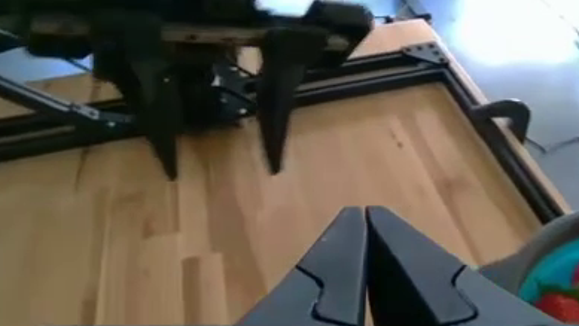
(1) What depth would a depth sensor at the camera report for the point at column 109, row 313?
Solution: ~0.509 m
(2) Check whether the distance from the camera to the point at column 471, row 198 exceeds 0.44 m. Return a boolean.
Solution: true
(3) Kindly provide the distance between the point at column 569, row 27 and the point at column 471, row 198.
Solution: ~2.273 m
